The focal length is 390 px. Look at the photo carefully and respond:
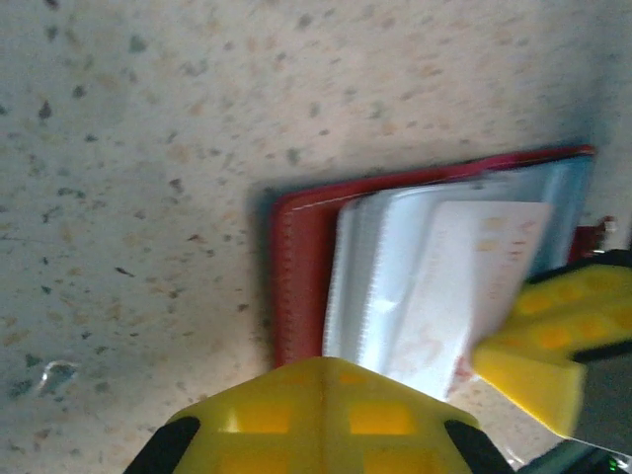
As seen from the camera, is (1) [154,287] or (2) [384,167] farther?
(2) [384,167]

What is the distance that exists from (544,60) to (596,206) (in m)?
0.105

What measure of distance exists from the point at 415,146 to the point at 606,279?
9.5cm

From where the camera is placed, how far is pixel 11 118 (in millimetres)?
61

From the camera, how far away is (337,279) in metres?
0.101

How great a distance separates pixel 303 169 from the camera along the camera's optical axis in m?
0.094

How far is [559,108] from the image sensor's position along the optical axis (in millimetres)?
148

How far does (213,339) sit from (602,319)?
0.127 m

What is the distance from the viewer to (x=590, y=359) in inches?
4.71

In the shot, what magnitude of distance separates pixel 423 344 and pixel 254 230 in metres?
0.072

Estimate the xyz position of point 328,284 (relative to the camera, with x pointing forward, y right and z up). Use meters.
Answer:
(0.103, 0.003, -0.013)

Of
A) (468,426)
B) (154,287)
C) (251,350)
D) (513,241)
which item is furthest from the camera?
(513,241)

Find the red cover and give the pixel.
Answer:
[297, 268]

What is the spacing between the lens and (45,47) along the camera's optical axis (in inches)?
2.38

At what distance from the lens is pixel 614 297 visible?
0.134 meters

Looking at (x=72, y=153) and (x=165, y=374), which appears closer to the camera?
(x=72, y=153)

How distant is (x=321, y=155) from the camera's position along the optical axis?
3.77 inches

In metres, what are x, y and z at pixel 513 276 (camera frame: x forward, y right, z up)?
(0.138, 0.071, -0.014)
